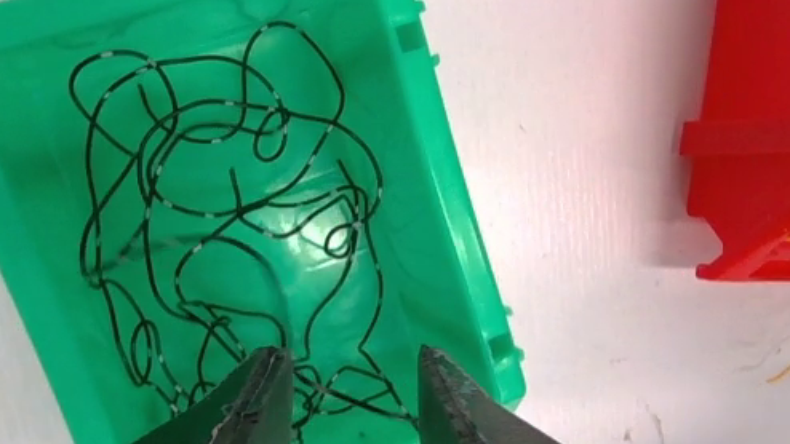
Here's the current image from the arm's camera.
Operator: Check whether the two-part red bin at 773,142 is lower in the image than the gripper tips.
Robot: no
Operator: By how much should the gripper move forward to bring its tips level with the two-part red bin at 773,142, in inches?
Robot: 4.5
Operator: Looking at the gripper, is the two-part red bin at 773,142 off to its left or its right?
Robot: right
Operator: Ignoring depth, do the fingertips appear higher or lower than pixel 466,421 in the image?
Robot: higher
